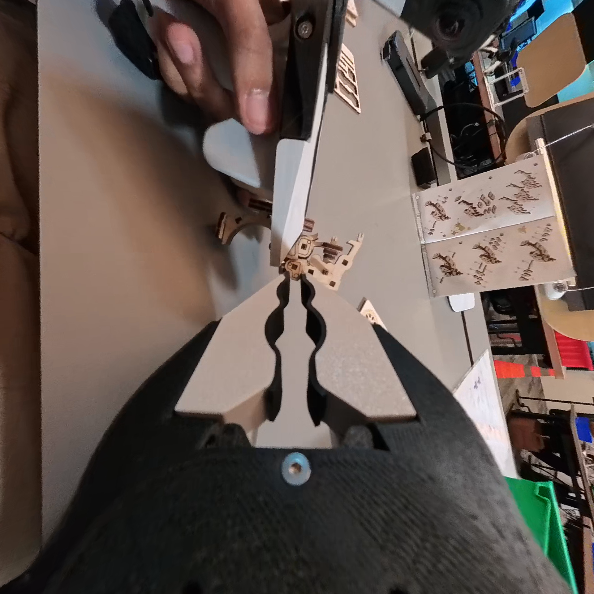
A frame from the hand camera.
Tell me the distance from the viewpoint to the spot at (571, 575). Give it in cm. 26.4 cm.
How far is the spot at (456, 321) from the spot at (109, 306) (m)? 0.522 m.
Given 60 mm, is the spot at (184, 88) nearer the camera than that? No.
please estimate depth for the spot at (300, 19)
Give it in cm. 9.8 cm.
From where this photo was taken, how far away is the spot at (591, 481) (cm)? 270.9 cm.
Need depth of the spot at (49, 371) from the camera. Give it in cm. 10.6 cm.
